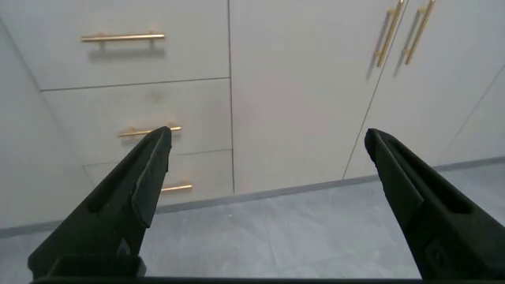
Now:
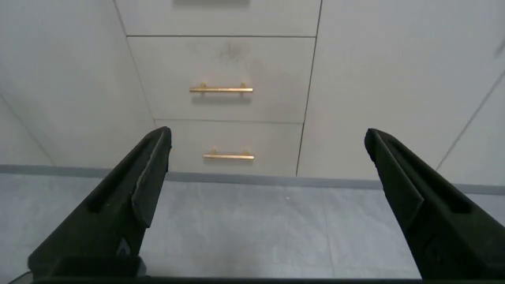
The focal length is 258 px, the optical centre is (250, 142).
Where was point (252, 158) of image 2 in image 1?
[191, 186]
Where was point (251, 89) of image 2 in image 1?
[179, 127]
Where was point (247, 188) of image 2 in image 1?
[190, 214]
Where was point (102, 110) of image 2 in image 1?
[19, 166]
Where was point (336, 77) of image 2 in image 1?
[253, 107]
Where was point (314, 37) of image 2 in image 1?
[228, 77]
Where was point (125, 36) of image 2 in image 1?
[39, 91]
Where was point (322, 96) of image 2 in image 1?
[244, 123]
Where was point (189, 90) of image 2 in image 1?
[118, 135]
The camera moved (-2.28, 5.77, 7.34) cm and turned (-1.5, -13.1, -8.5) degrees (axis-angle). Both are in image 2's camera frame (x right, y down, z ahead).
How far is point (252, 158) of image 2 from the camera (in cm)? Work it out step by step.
Match in image 1: (191, 186)
Lens distortion: small
Corrected for the turn = (191, 186) rotated by (1.5, 13.1, 8.5) degrees = (246, 173)
Shift in y = 173 - 158 = 15 px
Pixels from centre = 173 - 142 = 31 px
Depth = (focal length * move down - pixels from centre * move ahead) / shift = (258 * 5.77 - 31 * 7.34) / 15 = (1488.66 - 227.54) / 15 = 1261.12 / 15 = 84.1 cm
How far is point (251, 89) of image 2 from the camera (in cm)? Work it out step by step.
Match in image 1: (179, 127)
Lens distortion: small
Corrected for the turn = (179, 127) rotated by (1.5, 13.1, 8.5) degrees = (243, 115)
Shift in y = 115 - 89 = 26 px
Pixels from centre = 115 - 142 = -27 px
Depth = (focal length * move down - pixels from centre * move ahead) / shift = (258 * 5.77 - (-27) * 7.34) / 26 = (1488.66 - (-198.18)) / 26 = 1686.84 / 26 = 64.9 cm
